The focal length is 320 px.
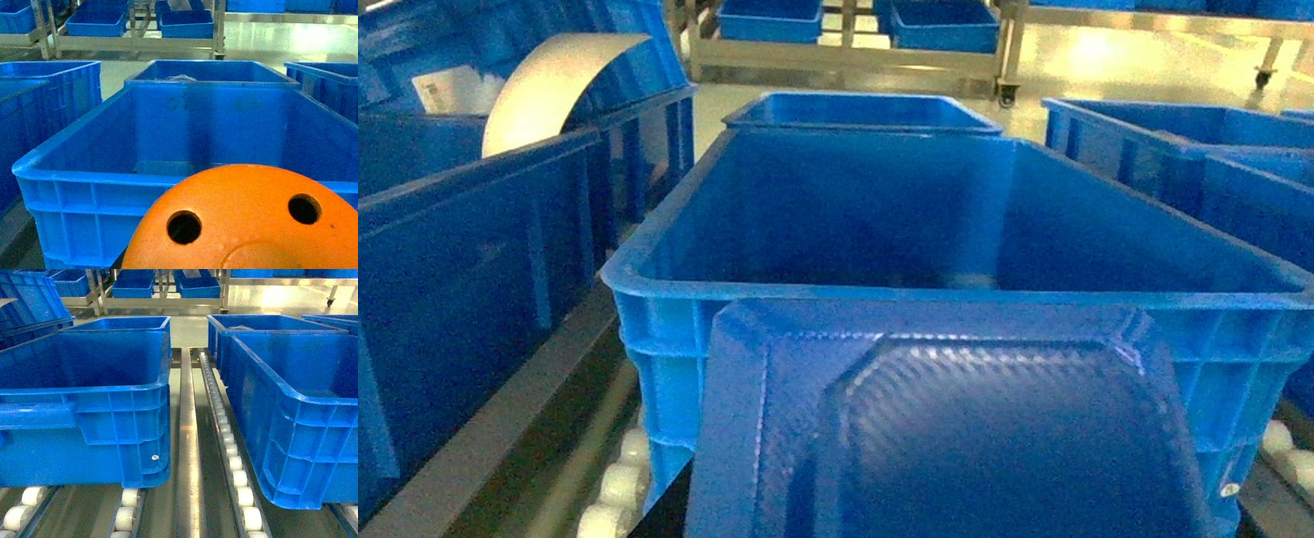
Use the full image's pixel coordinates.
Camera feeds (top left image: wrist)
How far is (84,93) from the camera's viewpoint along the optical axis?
3.034 ft

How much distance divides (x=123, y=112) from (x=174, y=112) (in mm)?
123

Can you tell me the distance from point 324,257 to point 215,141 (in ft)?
1.912

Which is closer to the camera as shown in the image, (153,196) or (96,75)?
(153,196)

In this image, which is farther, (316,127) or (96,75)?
(96,75)

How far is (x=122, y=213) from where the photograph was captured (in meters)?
0.230

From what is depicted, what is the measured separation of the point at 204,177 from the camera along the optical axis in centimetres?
8.3

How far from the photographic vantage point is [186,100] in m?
0.627

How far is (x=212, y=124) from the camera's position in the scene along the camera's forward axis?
63.6 cm

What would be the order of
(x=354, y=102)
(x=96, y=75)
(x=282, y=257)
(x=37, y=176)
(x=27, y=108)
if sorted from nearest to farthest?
(x=282, y=257) < (x=37, y=176) < (x=27, y=108) < (x=354, y=102) < (x=96, y=75)

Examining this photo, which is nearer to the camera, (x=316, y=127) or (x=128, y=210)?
(x=128, y=210)

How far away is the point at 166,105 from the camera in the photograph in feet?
2.071

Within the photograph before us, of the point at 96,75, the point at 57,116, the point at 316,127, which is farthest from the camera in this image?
the point at 96,75

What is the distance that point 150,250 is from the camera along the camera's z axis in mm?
69

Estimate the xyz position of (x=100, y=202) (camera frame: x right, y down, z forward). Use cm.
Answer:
(-5.7, 5.0, 23.3)

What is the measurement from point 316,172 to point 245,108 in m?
0.207

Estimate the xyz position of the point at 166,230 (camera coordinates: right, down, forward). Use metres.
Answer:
(-0.003, 0.022, 0.072)

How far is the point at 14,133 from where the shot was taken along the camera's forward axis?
1.744 feet

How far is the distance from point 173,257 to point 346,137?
36.6 centimetres

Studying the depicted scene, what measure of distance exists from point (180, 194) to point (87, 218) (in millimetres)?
181

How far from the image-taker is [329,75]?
72.9 centimetres

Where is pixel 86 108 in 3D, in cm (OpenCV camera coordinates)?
(-26.7, -7.5, 94.5)
